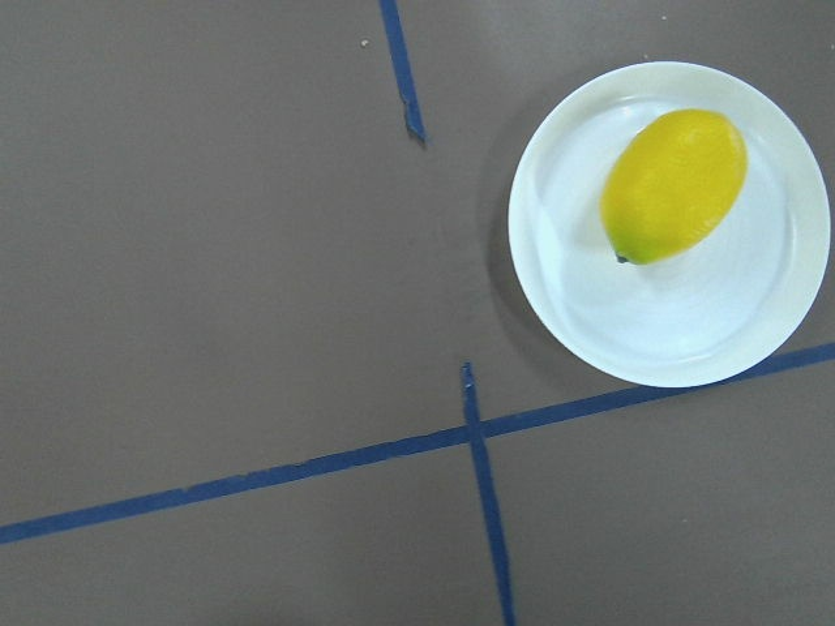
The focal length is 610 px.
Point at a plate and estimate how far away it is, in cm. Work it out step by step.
Pixel: (685, 320)
Edge pixels: (669, 61), (669, 386)
Size in pixels = 386 - 61 = 325 px
True size ~ 18.8 cm
Distance from the camera = focal length * true size / size in pixels = 610 * 18.8 / 325 = 35.3 cm
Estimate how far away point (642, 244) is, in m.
0.318
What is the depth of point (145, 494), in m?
0.343
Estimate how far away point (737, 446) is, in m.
0.358
